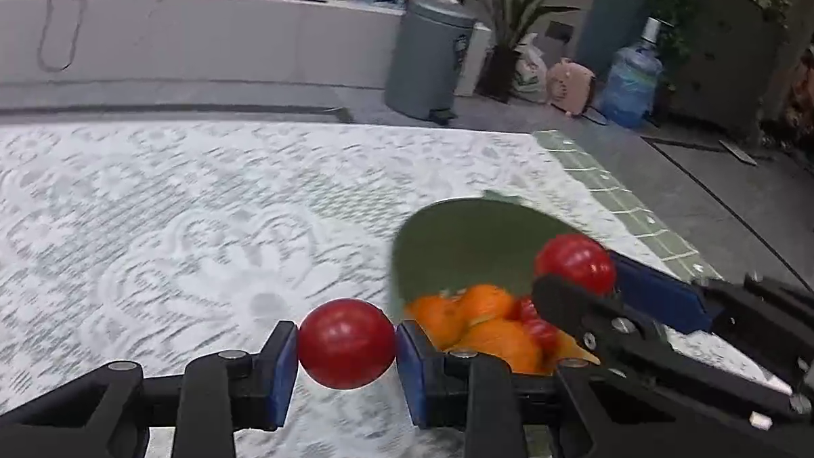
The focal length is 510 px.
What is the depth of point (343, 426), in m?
0.28
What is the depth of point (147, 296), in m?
0.33
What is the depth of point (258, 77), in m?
1.73
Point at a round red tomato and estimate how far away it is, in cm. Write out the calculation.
Pixel: (344, 340)
Edge pixels: (346, 299), (346, 389)
Size in the image = 389 - 299 = 90 px
True size ≈ 2.7 cm
Distance from the camera = focal length × true size / size in the image = 510 × 2.7 / 90 = 15.3 cm
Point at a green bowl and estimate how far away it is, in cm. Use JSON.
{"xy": [460, 242], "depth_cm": 37.5}
